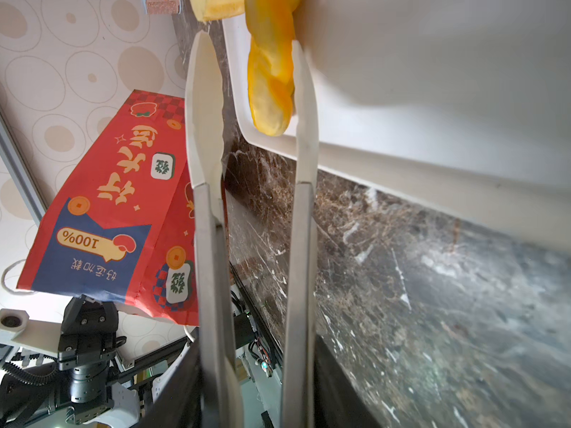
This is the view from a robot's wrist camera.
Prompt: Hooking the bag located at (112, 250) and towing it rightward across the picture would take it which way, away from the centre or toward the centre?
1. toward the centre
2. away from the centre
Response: 1

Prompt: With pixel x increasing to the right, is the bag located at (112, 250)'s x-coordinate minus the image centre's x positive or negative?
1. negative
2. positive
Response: 1

